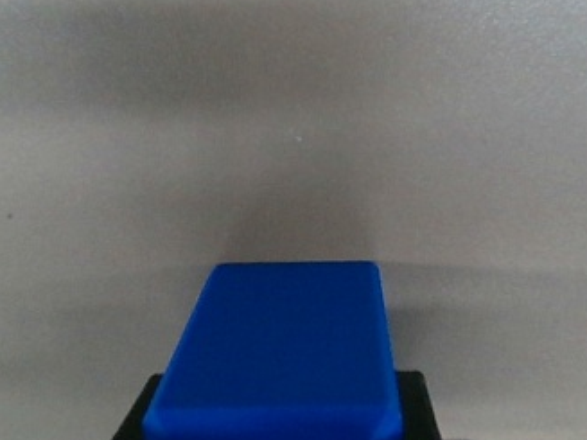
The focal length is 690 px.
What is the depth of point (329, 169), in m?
0.180
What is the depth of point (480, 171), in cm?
17.8
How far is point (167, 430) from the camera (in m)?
0.118
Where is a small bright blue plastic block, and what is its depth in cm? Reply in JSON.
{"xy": [273, 424], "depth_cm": 11.9}
